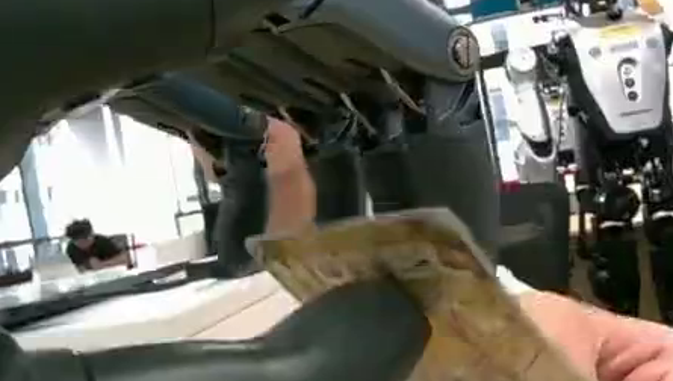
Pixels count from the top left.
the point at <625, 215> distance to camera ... 1.8 meters
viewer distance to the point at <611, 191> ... 1.8 meters
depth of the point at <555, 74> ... 1.9 meters
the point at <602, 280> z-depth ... 1.9 meters
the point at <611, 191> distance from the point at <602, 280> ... 0.3 meters
